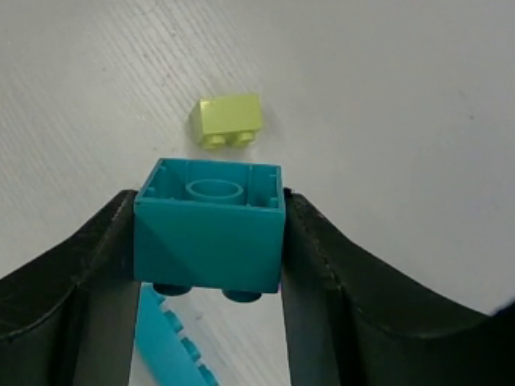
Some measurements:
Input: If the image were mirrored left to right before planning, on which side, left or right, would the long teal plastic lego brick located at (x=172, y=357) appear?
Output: right
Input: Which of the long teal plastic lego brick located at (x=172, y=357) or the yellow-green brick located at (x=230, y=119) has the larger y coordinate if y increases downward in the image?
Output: the long teal plastic lego brick
